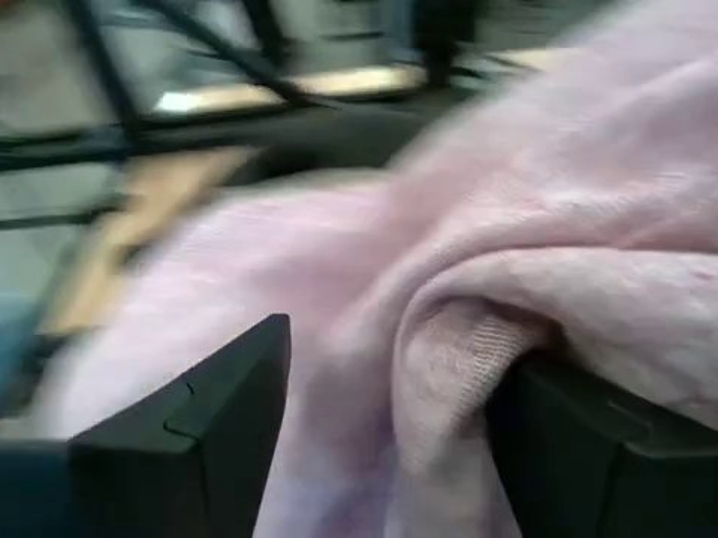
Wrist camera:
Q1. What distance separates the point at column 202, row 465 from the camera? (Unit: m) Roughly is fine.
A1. 0.06 metres

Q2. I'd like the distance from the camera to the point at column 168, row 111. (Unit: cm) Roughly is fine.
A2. 62 centimetres

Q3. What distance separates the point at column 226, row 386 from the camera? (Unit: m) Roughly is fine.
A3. 0.07 metres

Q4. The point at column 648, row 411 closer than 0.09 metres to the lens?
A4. yes

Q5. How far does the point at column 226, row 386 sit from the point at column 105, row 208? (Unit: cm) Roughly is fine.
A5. 51 centimetres

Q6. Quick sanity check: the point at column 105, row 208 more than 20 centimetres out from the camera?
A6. yes

